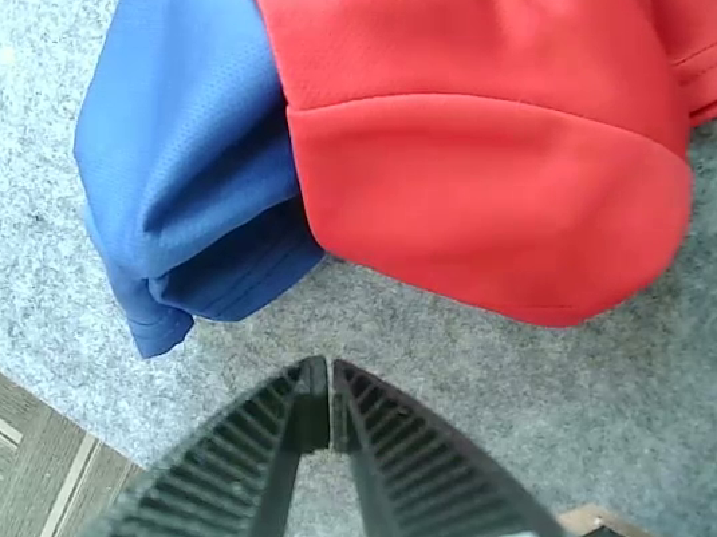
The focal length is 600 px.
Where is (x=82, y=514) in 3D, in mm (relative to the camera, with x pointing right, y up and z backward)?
(-491, -439, -1078)

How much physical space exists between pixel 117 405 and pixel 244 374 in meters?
0.066

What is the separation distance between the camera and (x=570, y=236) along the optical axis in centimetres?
15.9

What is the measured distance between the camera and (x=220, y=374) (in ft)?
0.869

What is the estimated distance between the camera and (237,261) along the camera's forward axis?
7.26 inches

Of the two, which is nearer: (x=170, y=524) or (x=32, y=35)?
(x=170, y=524)

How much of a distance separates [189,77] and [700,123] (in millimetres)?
173

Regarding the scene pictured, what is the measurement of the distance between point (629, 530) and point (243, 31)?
0.691 feet

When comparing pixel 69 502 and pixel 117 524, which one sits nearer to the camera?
pixel 117 524

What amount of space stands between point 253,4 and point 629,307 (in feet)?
0.536

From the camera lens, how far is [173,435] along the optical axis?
0.892 ft

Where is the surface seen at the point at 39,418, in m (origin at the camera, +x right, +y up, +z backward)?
(-0.573, -0.270, -1.092)

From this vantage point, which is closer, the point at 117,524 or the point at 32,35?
the point at 117,524

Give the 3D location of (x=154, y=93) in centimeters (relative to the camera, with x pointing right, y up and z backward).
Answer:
(-5.6, 4.8, -16.7)

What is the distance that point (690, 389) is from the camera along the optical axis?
215 millimetres

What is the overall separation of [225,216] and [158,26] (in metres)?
0.064

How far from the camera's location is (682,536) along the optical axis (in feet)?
0.704

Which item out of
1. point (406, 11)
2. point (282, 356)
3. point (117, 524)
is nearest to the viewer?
point (117, 524)

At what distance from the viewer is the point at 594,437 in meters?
0.222

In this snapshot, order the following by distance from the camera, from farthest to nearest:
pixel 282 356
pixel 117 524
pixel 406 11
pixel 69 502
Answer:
pixel 69 502, pixel 282 356, pixel 406 11, pixel 117 524

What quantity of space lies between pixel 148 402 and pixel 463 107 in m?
0.204

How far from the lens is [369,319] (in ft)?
0.809

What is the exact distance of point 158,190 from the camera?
0.142 meters
